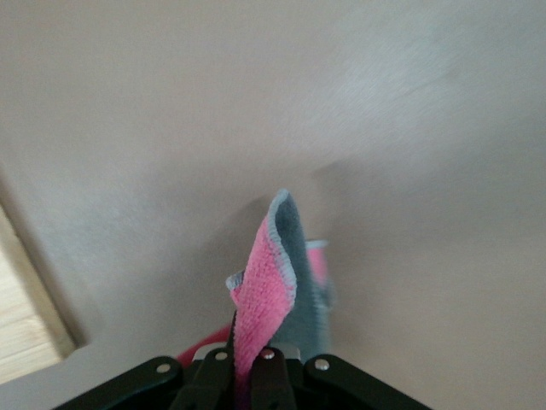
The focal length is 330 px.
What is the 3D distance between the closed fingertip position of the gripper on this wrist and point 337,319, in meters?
0.097

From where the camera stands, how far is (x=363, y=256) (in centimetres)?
23.1

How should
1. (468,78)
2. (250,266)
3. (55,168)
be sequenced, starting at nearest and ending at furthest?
(250,266), (468,78), (55,168)

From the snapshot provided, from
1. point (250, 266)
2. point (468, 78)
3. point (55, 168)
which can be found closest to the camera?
point (250, 266)

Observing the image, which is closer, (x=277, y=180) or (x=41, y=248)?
(x=277, y=180)

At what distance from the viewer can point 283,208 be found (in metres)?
0.169

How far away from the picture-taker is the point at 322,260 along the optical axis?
227 millimetres

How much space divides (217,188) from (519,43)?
8.28 inches

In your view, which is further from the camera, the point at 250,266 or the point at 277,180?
the point at 277,180

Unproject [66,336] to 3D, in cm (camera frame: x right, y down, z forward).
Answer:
(-16.3, 10.2, 25.6)

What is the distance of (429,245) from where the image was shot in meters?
0.226

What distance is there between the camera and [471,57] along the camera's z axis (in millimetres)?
203

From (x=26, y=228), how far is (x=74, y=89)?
110 mm

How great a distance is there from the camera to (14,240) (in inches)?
9.58

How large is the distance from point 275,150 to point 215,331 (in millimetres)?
142

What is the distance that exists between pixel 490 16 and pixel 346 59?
0.290 ft

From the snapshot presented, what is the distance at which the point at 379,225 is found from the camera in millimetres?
226

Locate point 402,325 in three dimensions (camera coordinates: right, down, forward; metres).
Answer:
(0.092, 0.086, 0.238)

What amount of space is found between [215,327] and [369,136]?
0.176 m

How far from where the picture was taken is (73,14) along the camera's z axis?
0.214 metres

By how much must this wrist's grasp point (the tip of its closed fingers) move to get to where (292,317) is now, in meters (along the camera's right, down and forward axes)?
(0.021, 0.005, 0.029)

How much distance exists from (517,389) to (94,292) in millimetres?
323

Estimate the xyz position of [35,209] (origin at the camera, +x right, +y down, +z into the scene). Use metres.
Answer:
(-0.176, 0.002, 0.241)

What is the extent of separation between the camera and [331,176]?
0.222 metres

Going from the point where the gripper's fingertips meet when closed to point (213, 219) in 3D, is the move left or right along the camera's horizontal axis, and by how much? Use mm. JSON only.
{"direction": "left", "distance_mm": 32}

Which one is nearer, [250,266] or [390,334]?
[250,266]

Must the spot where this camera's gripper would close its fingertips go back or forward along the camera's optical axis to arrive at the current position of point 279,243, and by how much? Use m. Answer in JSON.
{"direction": "back", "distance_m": 0.029}
